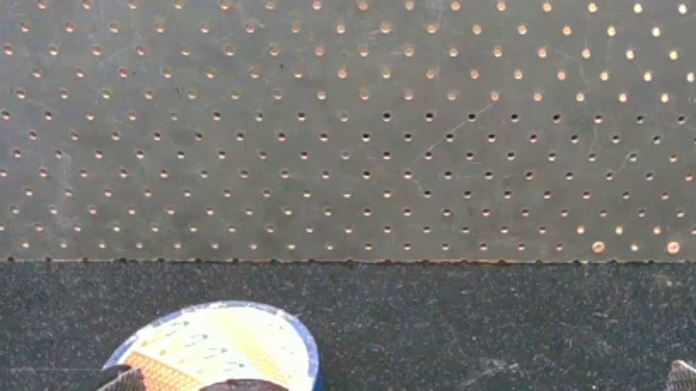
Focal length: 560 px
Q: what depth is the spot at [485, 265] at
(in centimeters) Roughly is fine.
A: around 37 centimeters
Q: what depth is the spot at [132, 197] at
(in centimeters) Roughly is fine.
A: around 38 centimeters
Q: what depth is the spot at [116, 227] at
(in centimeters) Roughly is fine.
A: around 39 centimeters
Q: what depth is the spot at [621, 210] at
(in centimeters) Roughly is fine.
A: around 35 centimeters
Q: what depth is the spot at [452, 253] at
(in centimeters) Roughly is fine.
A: around 37 centimeters
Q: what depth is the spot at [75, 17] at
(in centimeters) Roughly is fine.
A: around 33 centimeters
